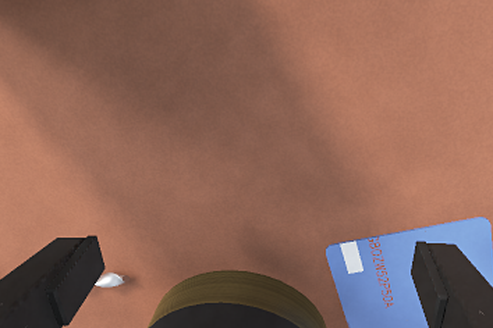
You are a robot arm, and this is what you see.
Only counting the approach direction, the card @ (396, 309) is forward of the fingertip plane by 33 mm.
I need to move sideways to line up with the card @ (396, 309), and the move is 45 mm right.
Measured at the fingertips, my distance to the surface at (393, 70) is 60 mm.
